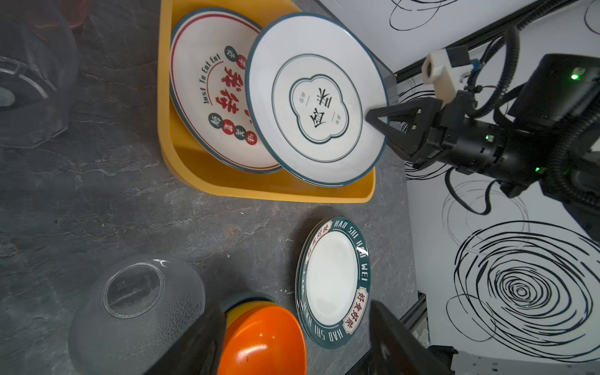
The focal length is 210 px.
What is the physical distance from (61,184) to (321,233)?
311mm

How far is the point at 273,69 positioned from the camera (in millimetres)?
238

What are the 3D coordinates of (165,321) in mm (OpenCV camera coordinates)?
(-132, 123, 211)

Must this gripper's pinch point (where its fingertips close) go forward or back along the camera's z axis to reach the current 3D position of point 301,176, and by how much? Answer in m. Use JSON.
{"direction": "forward", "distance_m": 0.143}

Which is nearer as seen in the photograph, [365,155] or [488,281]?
[365,155]

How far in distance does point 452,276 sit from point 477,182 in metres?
0.280

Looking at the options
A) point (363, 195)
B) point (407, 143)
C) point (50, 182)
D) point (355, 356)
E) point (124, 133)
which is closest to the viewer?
point (50, 182)

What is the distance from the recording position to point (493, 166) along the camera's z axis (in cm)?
24.7

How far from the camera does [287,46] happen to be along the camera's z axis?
24.5 cm

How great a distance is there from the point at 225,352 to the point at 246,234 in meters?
0.129

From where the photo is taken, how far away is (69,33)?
184 millimetres

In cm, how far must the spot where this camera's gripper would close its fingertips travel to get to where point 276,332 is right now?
17.2

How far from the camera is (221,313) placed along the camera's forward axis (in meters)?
0.089

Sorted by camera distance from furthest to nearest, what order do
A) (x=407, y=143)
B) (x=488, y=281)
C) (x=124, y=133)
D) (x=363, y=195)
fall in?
(x=488, y=281), (x=363, y=195), (x=407, y=143), (x=124, y=133)

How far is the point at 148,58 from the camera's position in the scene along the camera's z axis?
221 millimetres

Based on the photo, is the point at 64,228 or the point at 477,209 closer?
the point at 64,228

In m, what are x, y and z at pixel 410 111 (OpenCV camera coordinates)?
(0.149, -0.098, 0.275)

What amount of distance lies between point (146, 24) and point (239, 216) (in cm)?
22.1

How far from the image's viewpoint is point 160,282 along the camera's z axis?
21.1 cm

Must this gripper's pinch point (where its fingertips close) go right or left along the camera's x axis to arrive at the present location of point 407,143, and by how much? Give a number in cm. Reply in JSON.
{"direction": "right", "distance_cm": 14.1}

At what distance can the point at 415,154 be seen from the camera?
0.888 ft

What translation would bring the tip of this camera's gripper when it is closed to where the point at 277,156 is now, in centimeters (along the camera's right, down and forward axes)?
(-2.0, -8.5, 13.3)

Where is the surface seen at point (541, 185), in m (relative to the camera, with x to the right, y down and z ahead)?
(0.276, -0.006, 0.237)

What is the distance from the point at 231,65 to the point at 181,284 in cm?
25.3

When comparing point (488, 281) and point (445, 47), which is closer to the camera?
point (488, 281)

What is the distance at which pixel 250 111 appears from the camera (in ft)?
0.696

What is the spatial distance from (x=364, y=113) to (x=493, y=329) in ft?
2.346
